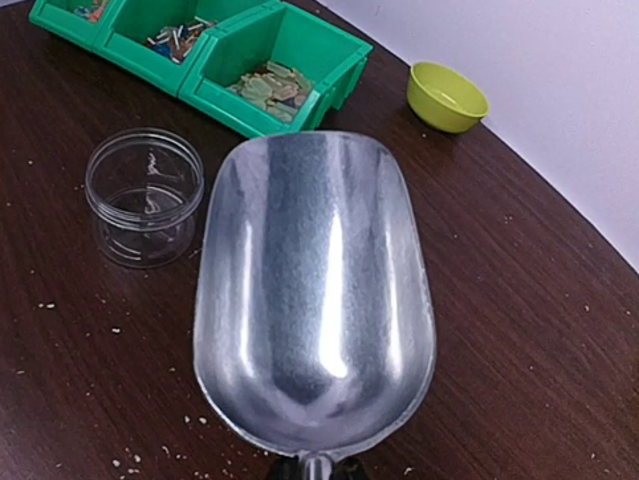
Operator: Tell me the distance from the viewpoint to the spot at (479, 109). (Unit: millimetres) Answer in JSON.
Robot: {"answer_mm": 540}
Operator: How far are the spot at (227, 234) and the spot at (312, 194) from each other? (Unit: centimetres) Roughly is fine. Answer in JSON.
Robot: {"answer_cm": 3}
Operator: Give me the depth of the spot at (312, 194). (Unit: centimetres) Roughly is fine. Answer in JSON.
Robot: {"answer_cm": 15}
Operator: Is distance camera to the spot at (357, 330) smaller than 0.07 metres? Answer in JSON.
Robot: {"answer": false}
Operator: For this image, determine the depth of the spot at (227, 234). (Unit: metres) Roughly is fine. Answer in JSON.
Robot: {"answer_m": 0.13}
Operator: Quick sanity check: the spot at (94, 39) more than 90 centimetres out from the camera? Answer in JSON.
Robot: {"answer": false}
